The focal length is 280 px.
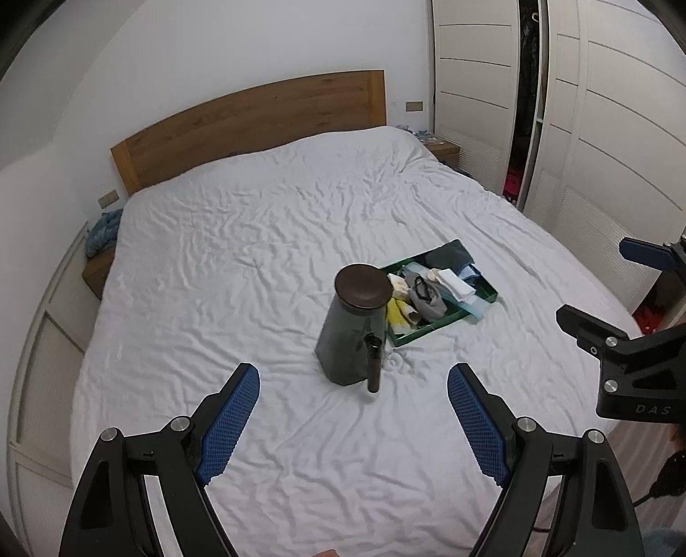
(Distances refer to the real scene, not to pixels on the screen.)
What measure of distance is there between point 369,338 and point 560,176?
1.43 metres

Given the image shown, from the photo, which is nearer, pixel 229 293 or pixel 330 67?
pixel 229 293

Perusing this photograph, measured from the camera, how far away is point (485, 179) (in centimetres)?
156.1

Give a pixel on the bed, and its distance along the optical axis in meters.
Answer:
(259, 243), 0.860 meters

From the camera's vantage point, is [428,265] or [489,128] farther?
[489,128]

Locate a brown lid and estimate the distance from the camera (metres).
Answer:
(363, 286), 0.419 metres

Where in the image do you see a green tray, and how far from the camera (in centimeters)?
(441, 326), 58.0 centimeters

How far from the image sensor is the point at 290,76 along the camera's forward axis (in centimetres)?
132.0

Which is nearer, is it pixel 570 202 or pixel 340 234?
pixel 340 234

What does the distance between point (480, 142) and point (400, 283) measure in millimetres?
1450

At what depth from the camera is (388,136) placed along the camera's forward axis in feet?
4.28

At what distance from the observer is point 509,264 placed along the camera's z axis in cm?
69.5

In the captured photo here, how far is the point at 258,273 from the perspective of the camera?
0.76 metres

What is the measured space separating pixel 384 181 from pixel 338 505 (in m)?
1.10

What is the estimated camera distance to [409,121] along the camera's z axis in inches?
70.70

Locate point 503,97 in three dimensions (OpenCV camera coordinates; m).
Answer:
(0.936, -1.095, 1.161)

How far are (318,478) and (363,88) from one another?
194.4cm

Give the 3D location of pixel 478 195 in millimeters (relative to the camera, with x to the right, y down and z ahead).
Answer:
(530, -332, 954)

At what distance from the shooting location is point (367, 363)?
1.465 ft

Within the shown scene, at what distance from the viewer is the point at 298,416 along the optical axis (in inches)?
18.54
